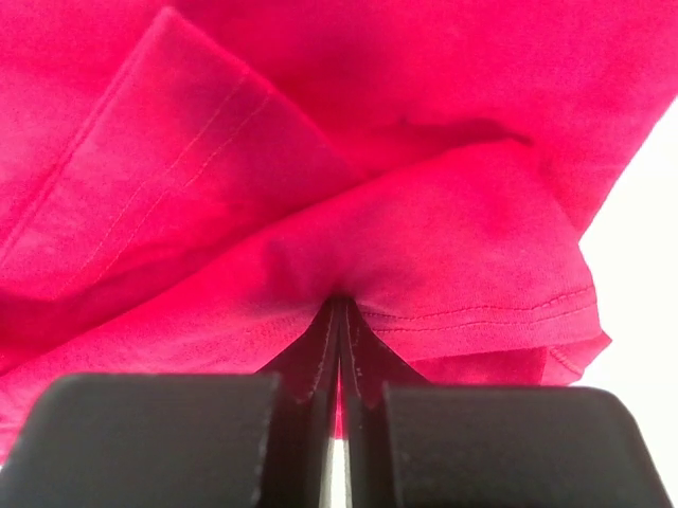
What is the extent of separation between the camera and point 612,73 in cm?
11.6

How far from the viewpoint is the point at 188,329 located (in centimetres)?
15.1

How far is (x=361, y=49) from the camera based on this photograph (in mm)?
116

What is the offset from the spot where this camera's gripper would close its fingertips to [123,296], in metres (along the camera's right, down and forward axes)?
(-0.079, -0.003, 0.004)

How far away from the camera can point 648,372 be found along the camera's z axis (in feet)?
0.669

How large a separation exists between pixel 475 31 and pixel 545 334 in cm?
10.1

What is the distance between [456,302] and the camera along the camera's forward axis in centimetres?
14.4

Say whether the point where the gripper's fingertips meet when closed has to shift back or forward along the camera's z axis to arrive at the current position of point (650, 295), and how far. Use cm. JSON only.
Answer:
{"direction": "forward", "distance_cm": 2.7}

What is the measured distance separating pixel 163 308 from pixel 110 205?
0.039 m

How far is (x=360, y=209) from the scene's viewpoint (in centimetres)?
13.0

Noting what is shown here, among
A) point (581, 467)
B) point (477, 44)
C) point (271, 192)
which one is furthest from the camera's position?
point (271, 192)

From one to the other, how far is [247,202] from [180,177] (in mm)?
21

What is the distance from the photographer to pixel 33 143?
12.0 cm

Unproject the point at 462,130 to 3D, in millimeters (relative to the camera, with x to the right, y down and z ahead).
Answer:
(35, -38, 127)

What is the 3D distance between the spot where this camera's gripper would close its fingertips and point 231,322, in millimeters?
39

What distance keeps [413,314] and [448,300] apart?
0.043 ft

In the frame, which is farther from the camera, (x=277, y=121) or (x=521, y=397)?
(x=277, y=121)

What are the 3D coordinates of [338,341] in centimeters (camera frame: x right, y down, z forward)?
(-0.2, 2.1, 10.8)

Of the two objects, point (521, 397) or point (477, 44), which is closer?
point (521, 397)

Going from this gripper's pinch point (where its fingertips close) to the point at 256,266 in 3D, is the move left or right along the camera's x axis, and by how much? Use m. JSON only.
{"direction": "left", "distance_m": 0.028}

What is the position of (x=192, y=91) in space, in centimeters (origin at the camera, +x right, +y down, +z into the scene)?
(-4.1, -4.5, 11.5)

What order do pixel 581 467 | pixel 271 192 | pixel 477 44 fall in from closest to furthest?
1. pixel 581 467
2. pixel 477 44
3. pixel 271 192

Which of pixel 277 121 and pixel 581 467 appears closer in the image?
pixel 581 467

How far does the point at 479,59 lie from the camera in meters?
0.116

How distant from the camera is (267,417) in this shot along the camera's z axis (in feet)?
0.118

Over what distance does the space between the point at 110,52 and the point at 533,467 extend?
0.127m

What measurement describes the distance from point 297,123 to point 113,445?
0.342ft
